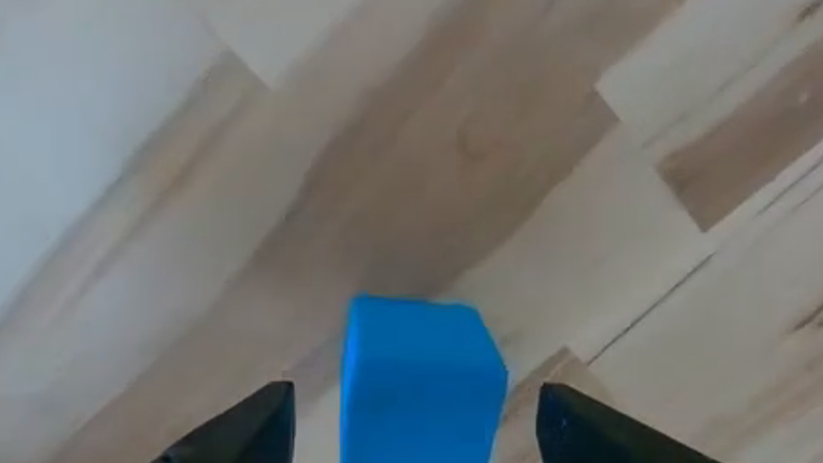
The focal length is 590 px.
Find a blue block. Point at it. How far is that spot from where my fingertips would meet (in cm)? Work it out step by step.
Where the fingertips would meet: at (427, 413), depth ≈ 11.0 cm
Blue block: at (424, 371), depth ≈ 11.3 cm
Forward = object depth − fingertip depth = 11.3 − 11.0 = 0.3 cm
Right of the fingertips ≈ 0.0 cm
Down from the fingertips ≈ -0.7 cm
Straight-line distance = √(forward² + right² + down²) = √(0.3² + 0.0² + (-0.7)²) = 0.8 cm
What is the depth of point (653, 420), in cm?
15.4
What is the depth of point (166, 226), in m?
0.129
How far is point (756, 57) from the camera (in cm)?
12.0
